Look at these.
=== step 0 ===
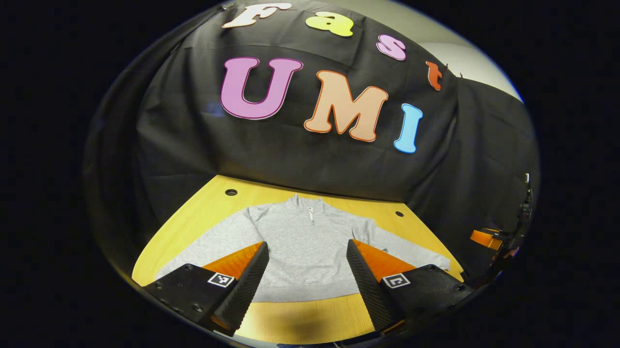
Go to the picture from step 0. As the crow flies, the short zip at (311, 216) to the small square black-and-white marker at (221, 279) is 0.503 meters.
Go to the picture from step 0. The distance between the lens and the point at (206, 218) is 0.390 meters.
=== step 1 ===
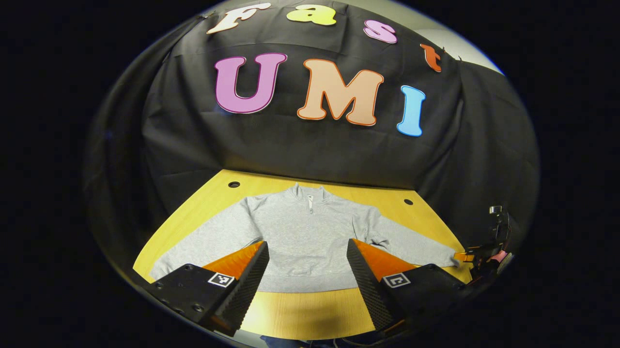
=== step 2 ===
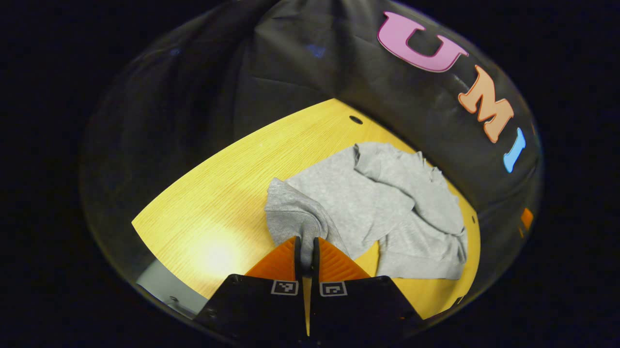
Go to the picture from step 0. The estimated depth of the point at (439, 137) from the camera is 0.592 meters.
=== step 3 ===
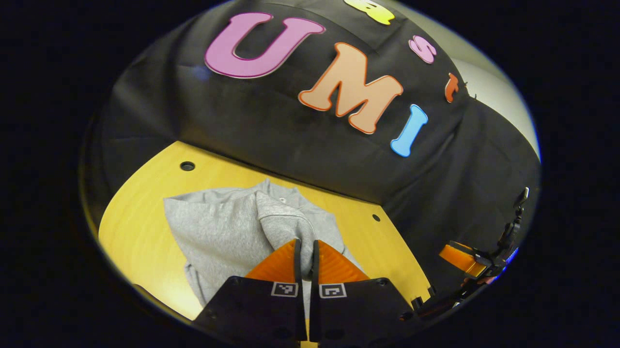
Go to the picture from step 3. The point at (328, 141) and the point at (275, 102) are 0.228 meters apart.
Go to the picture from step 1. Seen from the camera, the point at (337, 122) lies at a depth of 0.564 meters.
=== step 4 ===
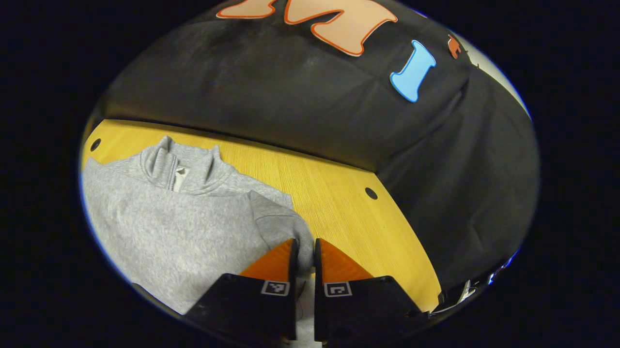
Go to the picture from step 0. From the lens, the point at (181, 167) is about 0.528 meters away.
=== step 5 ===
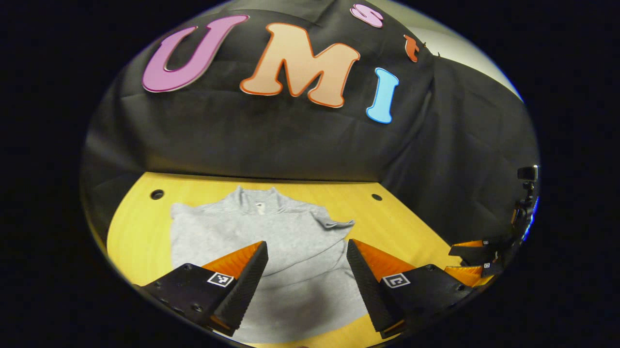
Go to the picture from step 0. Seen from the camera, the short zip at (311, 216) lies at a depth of 0.552 meters.
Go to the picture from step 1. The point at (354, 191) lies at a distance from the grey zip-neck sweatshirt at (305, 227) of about 0.331 meters.
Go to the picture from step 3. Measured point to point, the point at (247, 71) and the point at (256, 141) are 0.262 meters apart.
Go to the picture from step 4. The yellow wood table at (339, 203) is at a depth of 0.329 meters.
